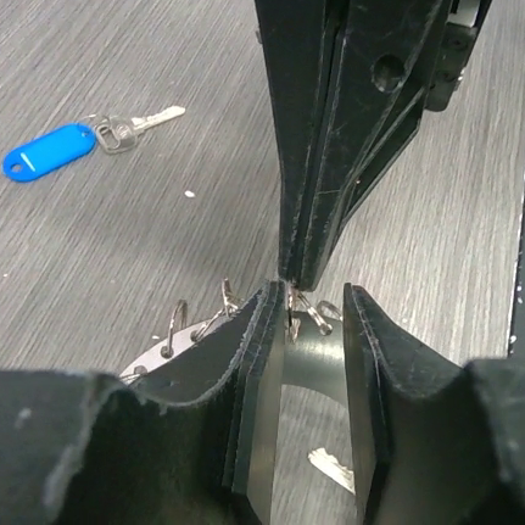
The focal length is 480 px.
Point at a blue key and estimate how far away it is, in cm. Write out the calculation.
Pixel: (61, 146)
Endpoints: (5, 174), (92, 130)
Size in the image = √((92 − 5)² + (174 − 130)²) = 97 px
Physical size ≈ 4.9 cm
Distance = focal length × physical size ÷ size in the image = 480 × 4.9 ÷ 97 = 24.2 cm
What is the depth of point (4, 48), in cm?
28.7
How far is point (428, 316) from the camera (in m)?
0.254
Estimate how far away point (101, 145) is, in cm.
26.7
